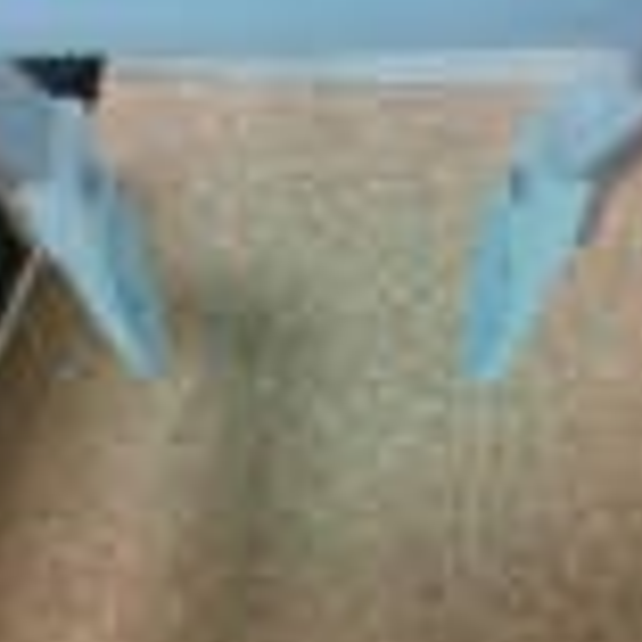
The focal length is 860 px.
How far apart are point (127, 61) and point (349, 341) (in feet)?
0.734

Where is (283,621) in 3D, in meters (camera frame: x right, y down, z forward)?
(-0.013, 0.103, 0.295)

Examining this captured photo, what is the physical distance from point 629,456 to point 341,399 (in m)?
0.110

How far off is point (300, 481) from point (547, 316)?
12.3 cm

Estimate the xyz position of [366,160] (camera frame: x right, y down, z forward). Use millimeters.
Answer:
(22, -77, 417)

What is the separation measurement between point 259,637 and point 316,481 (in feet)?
0.194

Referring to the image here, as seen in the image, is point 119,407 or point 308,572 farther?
point 119,407

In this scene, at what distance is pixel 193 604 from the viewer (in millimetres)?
301

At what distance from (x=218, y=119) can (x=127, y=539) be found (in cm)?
22.4

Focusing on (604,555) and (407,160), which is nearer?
(604,555)

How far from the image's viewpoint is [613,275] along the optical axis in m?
0.366

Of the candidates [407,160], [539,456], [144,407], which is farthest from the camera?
[407,160]

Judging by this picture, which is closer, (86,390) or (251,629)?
(251,629)

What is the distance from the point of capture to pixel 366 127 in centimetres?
43.0

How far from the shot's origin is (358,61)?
44.1 centimetres

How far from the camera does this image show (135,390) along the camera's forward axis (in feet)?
1.165

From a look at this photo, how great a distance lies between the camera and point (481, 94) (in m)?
0.436

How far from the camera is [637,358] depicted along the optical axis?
0.343 meters

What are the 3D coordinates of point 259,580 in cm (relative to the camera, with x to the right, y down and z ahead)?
(-2.2, 9.1, 30.4)

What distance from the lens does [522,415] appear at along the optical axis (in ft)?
1.087

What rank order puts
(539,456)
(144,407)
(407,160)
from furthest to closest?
(407,160), (144,407), (539,456)

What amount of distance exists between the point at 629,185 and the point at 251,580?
244 millimetres

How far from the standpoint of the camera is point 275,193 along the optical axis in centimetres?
41.0
